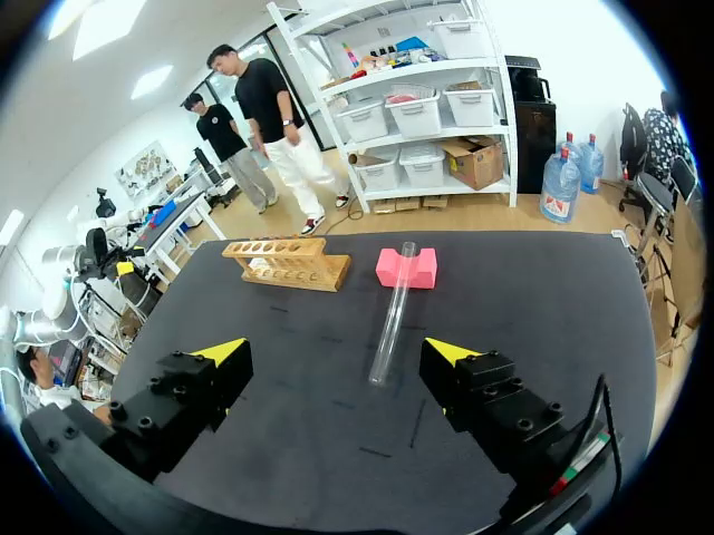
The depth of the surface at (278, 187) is 313 centimeters.
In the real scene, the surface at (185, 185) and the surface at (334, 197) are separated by 305 centimeters, point to point.
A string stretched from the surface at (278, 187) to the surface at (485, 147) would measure 270 centimeters.
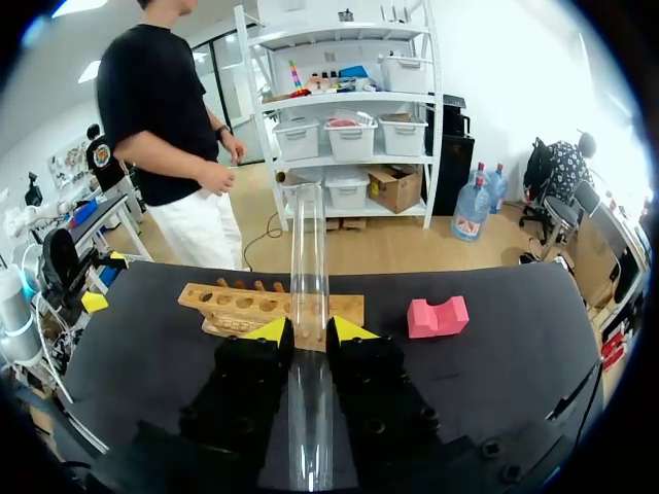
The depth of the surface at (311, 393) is 9 centimeters.
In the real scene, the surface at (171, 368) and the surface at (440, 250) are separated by 158 centimeters, point to point.
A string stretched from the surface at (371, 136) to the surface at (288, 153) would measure 54 centimeters.
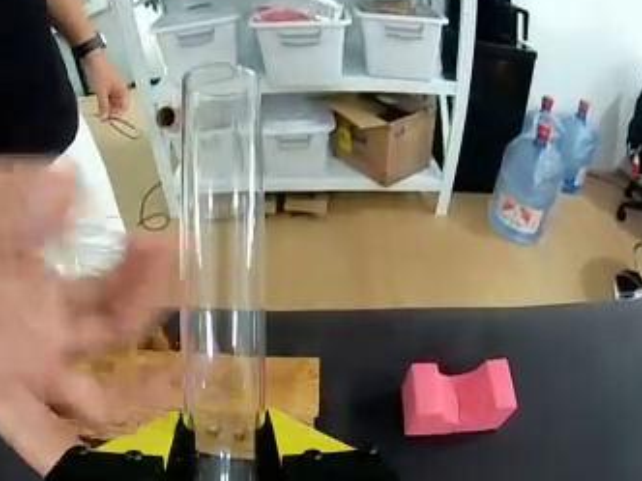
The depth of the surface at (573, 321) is 36 centimeters.
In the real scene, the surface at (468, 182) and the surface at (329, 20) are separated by 101 centimeters, point to point.
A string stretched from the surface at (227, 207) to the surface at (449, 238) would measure 157 centimeters.
